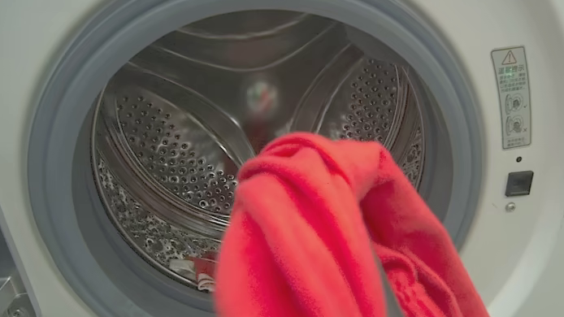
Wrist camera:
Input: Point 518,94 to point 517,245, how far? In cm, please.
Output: 13.3
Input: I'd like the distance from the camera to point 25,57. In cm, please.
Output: 23.3
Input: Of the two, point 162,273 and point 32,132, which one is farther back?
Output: point 162,273
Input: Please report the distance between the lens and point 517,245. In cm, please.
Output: 31.6
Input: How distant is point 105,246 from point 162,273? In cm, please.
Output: 8.6
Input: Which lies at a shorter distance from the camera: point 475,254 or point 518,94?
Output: point 518,94
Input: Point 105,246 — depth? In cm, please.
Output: 31.2
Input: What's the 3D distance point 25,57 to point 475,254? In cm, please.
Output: 34.6
